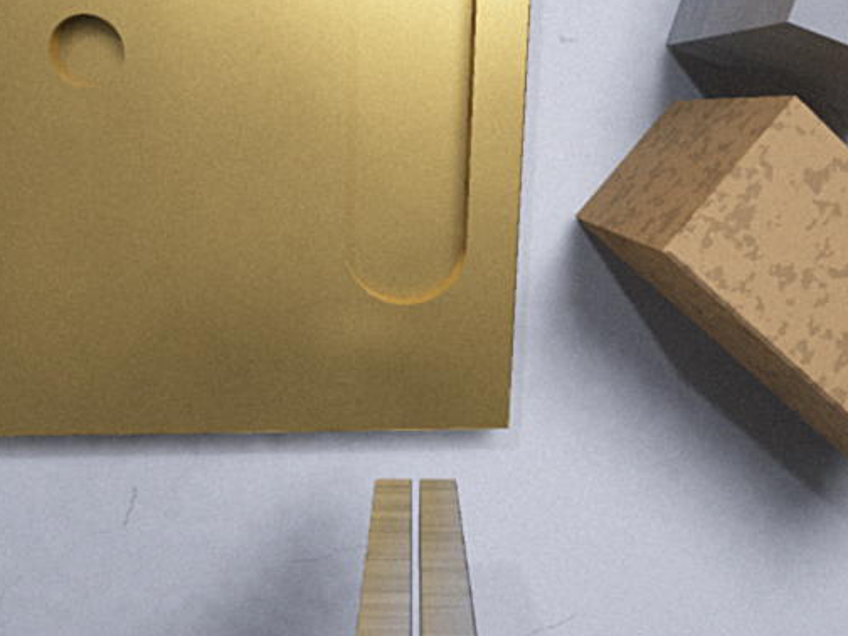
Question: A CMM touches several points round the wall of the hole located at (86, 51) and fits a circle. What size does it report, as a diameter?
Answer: 0.014 m

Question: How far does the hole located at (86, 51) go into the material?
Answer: 0.006 m

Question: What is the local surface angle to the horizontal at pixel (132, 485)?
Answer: 0 deg

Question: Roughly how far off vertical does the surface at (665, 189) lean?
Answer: 0 deg

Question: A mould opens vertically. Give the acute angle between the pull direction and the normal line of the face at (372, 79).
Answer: 0 deg

